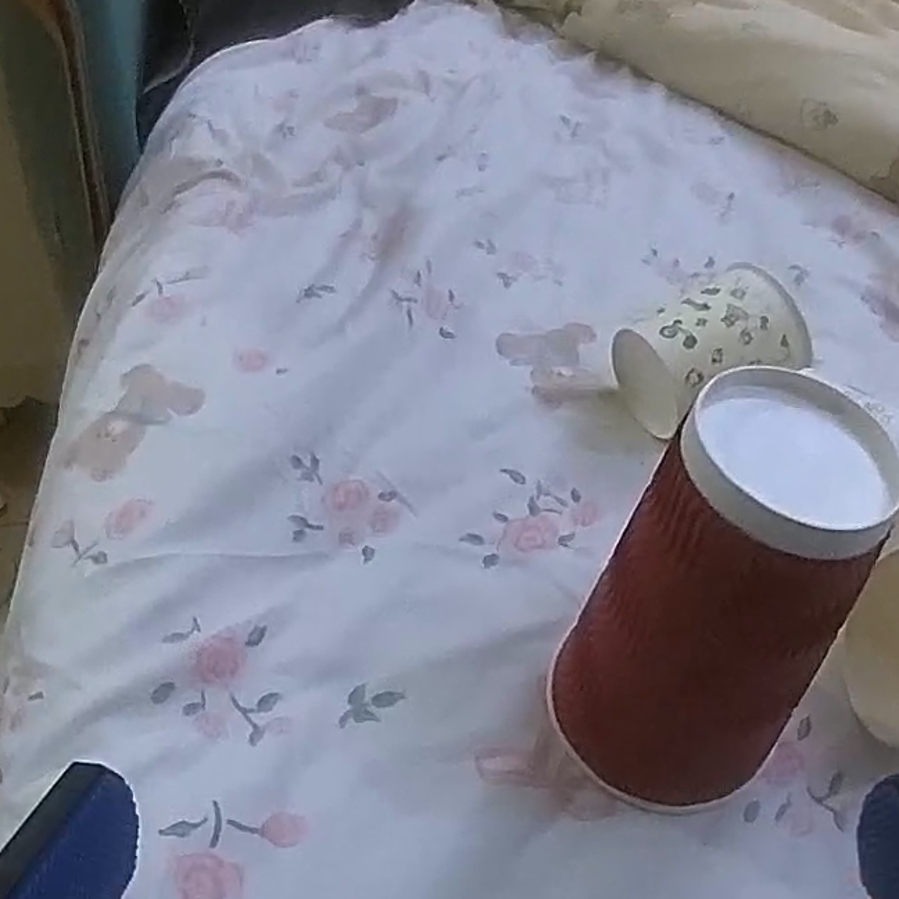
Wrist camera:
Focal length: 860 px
Prompt: Trimming the image upward from its lower edge, which of the red ripple-wall paper cup at (716, 608) or the cartoon-print cup at (724, 319) is the first to be trimmed off?
A: the cartoon-print cup
B: the red ripple-wall paper cup
Response: B

Prompt: Is it true that the cartoon-print cup at (724, 319) is closer to the camera than the red ripple-wall paper cup at (716, 608)?
A: yes
B: no
Response: B

Prompt: In a nearest-first ordering of the cartoon-print cup at (724, 319) and the red ripple-wall paper cup at (716, 608) by distance from the camera, would placing the red ripple-wall paper cup at (716, 608) first be correct or wrong?
A: correct
B: wrong
Response: A

